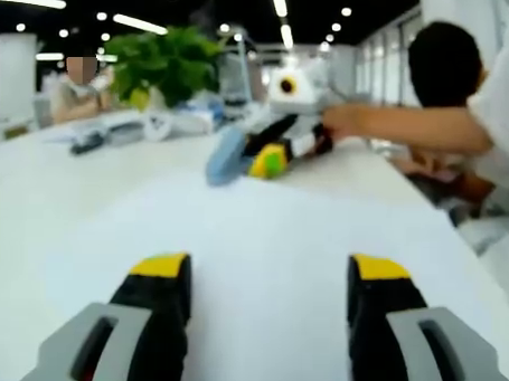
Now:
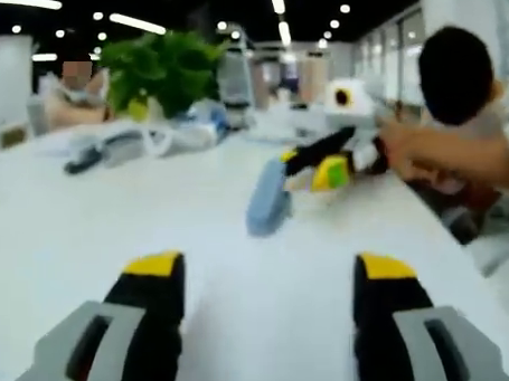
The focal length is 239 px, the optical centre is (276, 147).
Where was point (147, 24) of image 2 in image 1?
[149, 25]
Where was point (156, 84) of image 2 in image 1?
[157, 75]
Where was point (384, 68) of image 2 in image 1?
[385, 70]
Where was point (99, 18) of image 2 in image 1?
[102, 18]
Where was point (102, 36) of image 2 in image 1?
[105, 36]
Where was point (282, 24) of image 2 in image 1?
[284, 26]
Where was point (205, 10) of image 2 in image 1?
[208, 9]
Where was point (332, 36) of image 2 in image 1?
[334, 39]
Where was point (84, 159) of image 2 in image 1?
[88, 142]
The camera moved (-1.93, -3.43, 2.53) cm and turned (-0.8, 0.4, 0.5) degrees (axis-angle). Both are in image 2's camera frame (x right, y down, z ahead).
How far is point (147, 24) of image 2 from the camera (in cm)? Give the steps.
Same point in image 1: (149, 25)
Lens distortion: too large to triangulate
Depth ≈ 450.4 cm
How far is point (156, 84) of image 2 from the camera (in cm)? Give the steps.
Same point in image 1: (157, 75)
Lens distortion: too large to triangulate
Depth ≈ 42.4 cm
